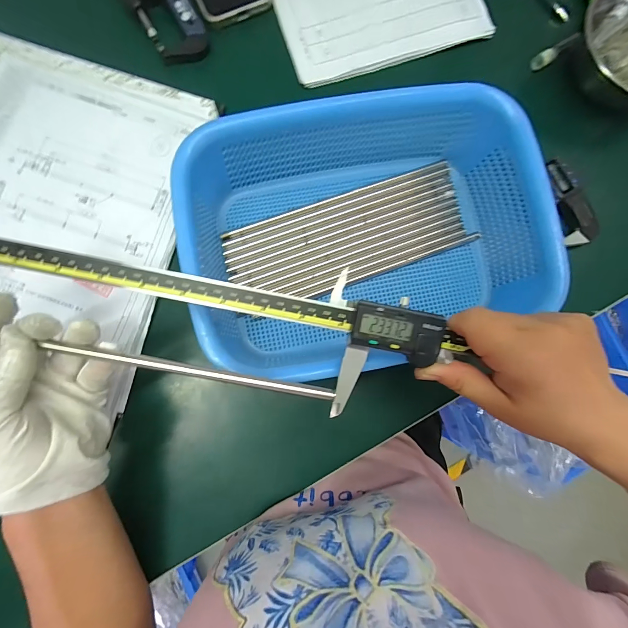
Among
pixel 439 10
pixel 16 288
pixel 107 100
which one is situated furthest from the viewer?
pixel 439 10

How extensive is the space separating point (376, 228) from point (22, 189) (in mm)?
329

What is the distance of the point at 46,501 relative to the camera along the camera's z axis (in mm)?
181

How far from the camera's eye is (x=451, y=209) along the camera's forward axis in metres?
0.325

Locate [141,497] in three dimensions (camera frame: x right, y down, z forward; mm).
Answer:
(-153, 164, 274)

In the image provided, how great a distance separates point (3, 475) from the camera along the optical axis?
16.9 cm

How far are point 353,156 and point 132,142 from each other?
0.688ft

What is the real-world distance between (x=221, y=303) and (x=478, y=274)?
0.831 ft

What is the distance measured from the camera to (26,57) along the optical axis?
315mm

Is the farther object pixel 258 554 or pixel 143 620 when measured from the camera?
pixel 143 620

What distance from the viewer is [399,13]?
1.154ft

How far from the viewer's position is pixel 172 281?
0.204m

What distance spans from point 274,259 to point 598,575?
13.02 inches

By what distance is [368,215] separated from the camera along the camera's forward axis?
322 millimetres

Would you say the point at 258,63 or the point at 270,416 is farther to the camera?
the point at 258,63

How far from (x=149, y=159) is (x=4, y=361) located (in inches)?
8.50

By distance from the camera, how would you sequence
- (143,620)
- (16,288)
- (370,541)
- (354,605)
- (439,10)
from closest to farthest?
(354,605) < (370,541) < (143,620) < (16,288) < (439,10)

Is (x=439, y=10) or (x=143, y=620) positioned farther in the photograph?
(x=439, y=10)

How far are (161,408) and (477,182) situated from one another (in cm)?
36.9

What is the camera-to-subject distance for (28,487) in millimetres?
171

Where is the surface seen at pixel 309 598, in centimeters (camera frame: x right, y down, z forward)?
(-0.3, 16.0, 17.2)

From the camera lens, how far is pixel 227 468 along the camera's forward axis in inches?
12.08

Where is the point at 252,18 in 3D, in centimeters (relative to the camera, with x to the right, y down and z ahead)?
(-6.3, -29.9, 34.8)
